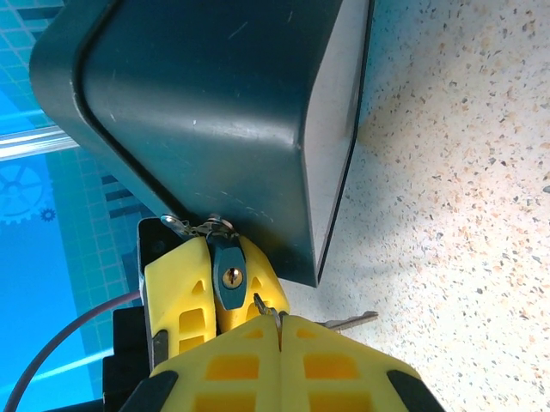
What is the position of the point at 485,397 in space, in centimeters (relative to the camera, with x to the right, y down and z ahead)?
(12.4, 11.2, 19.8)

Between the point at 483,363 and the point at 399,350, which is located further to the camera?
the point at 399,350

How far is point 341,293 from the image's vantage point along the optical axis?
368mm

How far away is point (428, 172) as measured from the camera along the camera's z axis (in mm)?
195

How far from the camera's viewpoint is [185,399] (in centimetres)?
5.6

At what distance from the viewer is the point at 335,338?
2.99 inches

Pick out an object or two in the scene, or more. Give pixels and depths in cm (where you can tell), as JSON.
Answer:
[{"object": "dark box", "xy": [198, 112]}, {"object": "key", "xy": [348, 322]}, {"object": "brass keyhole", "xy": [230, 276], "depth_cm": 13.3}, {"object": "metal hasp", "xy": [207, 227], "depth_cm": 13.7}]

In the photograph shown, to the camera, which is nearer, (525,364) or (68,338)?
(525,364)

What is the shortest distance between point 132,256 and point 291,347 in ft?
2.503

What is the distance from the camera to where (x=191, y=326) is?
0.439 feet

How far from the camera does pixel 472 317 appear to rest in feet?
0.628

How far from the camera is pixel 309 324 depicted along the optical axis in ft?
0.273

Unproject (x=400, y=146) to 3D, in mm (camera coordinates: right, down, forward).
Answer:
(79, -40, 213)

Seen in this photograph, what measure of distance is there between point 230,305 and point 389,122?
0.155m

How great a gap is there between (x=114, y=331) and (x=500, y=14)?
0.232 meters

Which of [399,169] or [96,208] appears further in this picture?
[96,208]

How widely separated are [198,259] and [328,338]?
0.238ft

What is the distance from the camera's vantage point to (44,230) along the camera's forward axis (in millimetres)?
736
